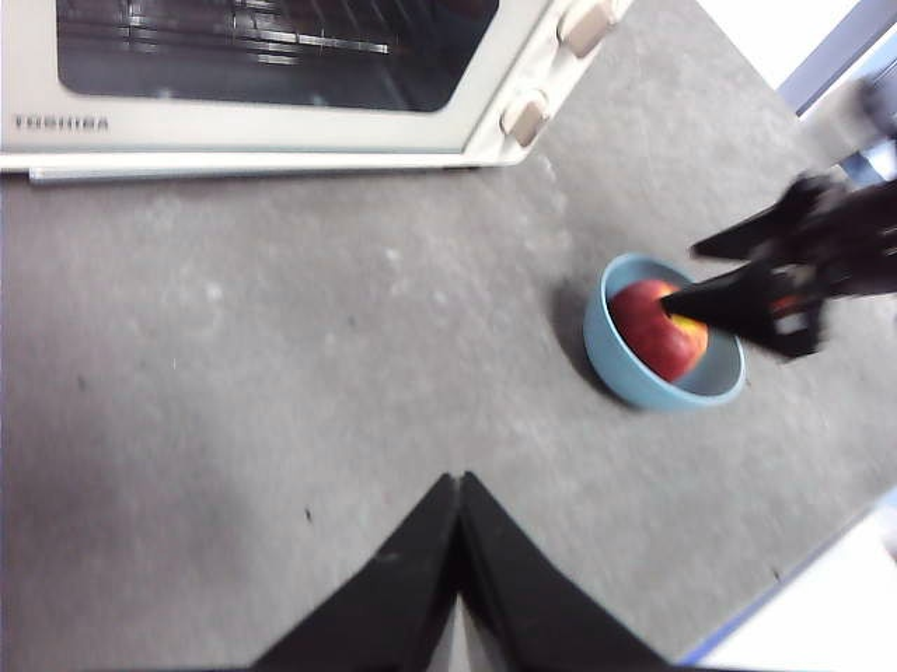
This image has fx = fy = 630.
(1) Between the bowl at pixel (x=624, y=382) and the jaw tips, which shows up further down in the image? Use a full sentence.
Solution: In the image, the jaw tips appear further down.
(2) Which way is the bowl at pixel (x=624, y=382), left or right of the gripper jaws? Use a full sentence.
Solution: In the photo, the bowl at pixel (x=624, y=382) is found to the right of the gripper.
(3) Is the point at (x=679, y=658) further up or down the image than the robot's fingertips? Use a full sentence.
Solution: The point at (x=679, y=658) is further down in the image.
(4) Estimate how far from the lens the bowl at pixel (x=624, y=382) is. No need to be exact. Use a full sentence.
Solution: The bowl at pixel (x=624, y=382) is at a depth of 17 inches.
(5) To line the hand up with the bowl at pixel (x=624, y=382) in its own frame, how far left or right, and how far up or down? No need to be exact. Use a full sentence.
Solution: Aligning the claw with the bowl at pixel (x=624, y=382) in the gripper's own frame takes 4 inches to the right and 4 inches down.
